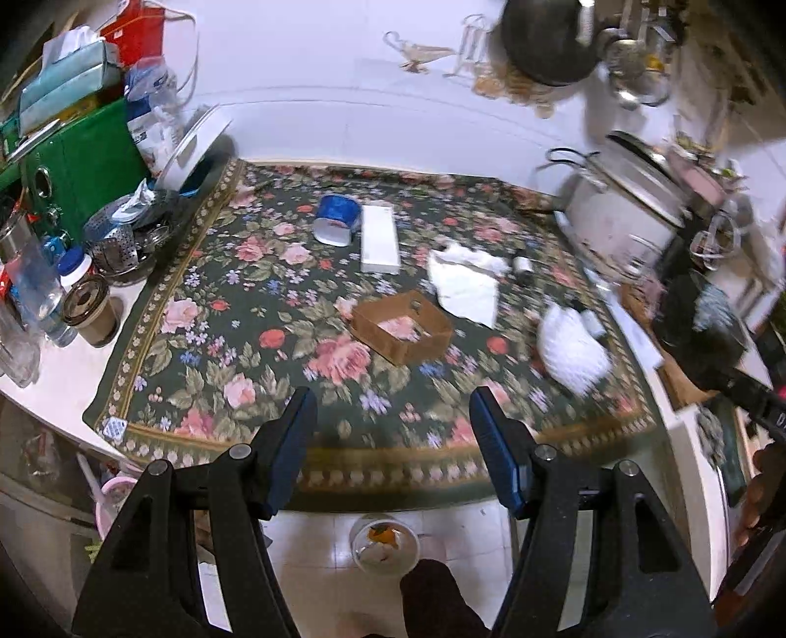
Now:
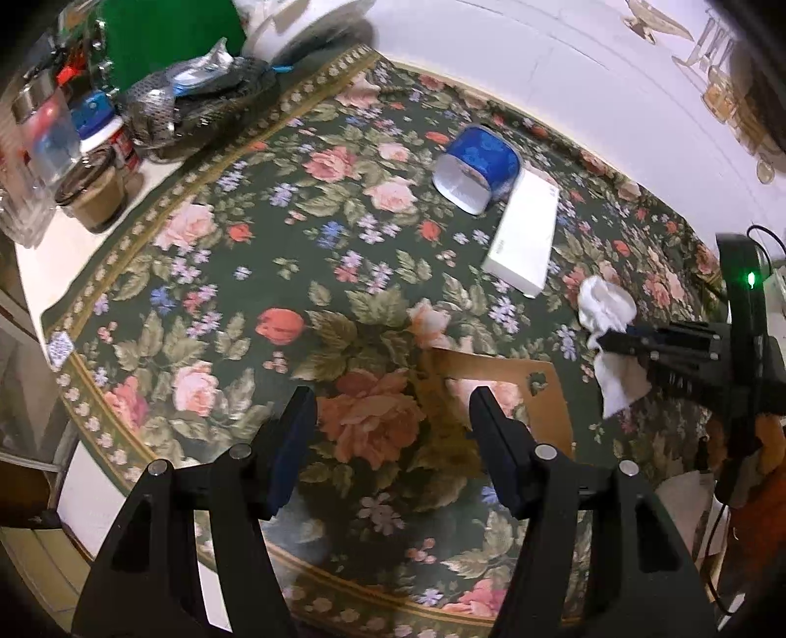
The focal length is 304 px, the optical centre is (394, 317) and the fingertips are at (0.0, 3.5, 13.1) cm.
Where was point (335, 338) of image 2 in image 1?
[304, 332]
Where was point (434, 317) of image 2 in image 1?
[348, 303]
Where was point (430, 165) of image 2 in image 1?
[308, 228]
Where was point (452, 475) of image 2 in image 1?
[398, 368]
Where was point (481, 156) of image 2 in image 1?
[336, 211]
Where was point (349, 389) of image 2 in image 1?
[323, 351]
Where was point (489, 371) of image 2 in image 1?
[388, 311]
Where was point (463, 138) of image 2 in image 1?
[324, 204]
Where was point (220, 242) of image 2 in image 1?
[210, 314]
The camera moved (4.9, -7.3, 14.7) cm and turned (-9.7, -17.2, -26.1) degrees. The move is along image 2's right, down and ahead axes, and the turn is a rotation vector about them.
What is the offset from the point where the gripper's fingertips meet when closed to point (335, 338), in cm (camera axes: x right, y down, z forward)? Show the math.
Same point in image 1: (304, 332)
Lens distortion: small
Without the rotation = (304, 332) rotated by (9.7, 17.2, 26.1) degrees = (408, 262)
Disparity in y = 262 - 338 = -76 px
Pixels from centre = 262 - 317 = -55 px
Depth = (focal length * move down - pixels from centre * move ahead) / disparity = (304 * (-7.3) - (-55) * 14.7) / (-76) = (-2219.2 - (-808.5)) / (-76) = -1410.7 / (-76) = 18.6 cm
Right of the camera = (x - centre x) * depth / focal length = (335 - 394) * 18.6 / 304 = -3.6 cm
Down from the camera = (y - centre y) * depth / focal length = (338 - 317) * 18.6 / 304 = 1.3 cm
Offset = (right, down, depth) - fingertips = (-3.6, 1.3, 18.6) - (0.0, 3.5, 13.1) = (-3.6, -2.2, 5.5) cm
Between the fingers? no
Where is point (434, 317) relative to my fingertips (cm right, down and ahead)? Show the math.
Same point in image 1: (348, 303)
Lens distortion: small
Without the rotation = (348, 303) rotated by (9.7, 17.2, 26.1) degrees = (460, 253)
Disparity in y = 253 - 317 = -64 px
Pixels from centre = 253 - 317 = -64 px
Depth = (focal length * move down - pixels from centre * move ahead) / disparity = (304 * (-7.3) - (-64) * 14.7) / (-64) = (-2219.2 - (-940.8)) / (-64) = -1278.4 / (-64) = 20.0 cm
Right of the camera = (x - centre x) * depth / focal length = (434 - 394) * 20.0 / 304 = 2.6 cm
Down from the camera = (y - centre y) * depth / focal length = (317 - 317) * 20.0 / 304 = 0.0 cm
Offset = (right, down, depth) - fingertips = (2.6, 0.0, 20.0) - (0.0, 3.5, 13.1) = (2.6, -3.5, 6.9) cm
Between the fingers? no
